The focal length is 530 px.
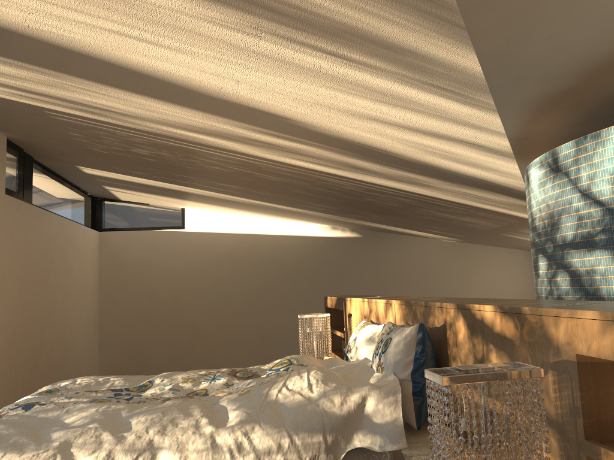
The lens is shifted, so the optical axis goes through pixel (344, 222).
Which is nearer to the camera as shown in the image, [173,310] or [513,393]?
[513,393]

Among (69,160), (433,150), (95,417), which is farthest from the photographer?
(69,160)

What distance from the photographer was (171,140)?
4.07m

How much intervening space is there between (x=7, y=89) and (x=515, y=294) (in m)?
6.99

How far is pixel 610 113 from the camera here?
9.79ft

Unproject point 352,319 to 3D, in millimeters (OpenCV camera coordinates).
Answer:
(69, 775, 4210)

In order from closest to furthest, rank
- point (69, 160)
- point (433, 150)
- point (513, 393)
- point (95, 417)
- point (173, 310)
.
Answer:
point (513, 393) → point (95, 417) → point (433, 150) → point (69, 160) → point (173, 310)

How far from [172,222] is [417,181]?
13.8 ft

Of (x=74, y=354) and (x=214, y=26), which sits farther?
(x=74, y=354)

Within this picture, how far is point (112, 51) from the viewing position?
8.54 ft

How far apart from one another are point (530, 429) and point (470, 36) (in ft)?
5.02

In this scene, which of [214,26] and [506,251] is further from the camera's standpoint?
[506,251]

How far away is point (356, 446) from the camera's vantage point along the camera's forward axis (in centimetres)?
194

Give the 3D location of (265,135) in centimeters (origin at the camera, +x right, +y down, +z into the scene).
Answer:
(-54, -61, 369)

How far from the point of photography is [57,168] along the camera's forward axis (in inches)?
221

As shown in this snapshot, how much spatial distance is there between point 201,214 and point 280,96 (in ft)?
15.7

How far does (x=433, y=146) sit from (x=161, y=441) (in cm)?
246

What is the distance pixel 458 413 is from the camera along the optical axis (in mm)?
1151

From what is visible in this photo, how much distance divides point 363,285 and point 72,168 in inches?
161

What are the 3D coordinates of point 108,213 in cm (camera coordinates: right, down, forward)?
(-324, -12, 729)

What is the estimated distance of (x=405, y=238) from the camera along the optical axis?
25.9 feet

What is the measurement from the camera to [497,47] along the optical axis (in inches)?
87.1

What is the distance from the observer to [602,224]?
247cm
